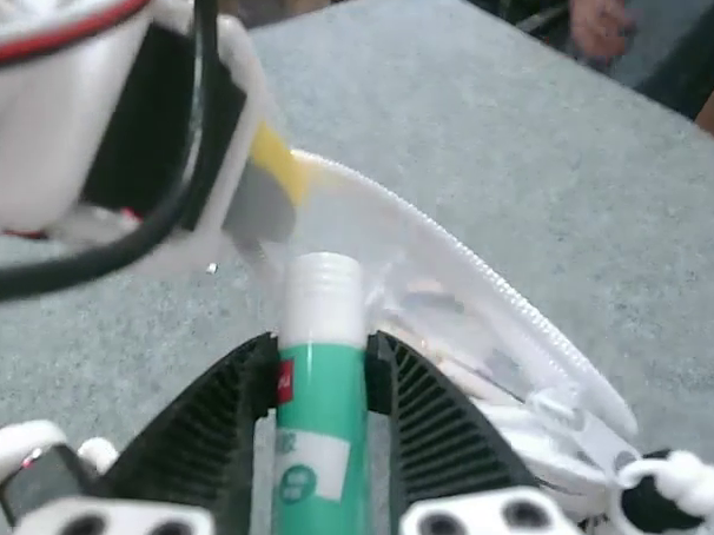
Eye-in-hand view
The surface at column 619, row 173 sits 0.412 m from the camera.
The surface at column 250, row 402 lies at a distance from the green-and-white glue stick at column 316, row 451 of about 0.021 m.
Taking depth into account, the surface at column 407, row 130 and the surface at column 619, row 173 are 0.168 m apart.
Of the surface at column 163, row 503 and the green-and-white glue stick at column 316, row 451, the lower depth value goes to the surface at column 163, row 503.
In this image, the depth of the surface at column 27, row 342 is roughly 0.342 m.
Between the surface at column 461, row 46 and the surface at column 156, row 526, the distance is 0.525 m.
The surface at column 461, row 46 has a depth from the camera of 0.516 m.
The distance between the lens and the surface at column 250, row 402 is 0.110 m.
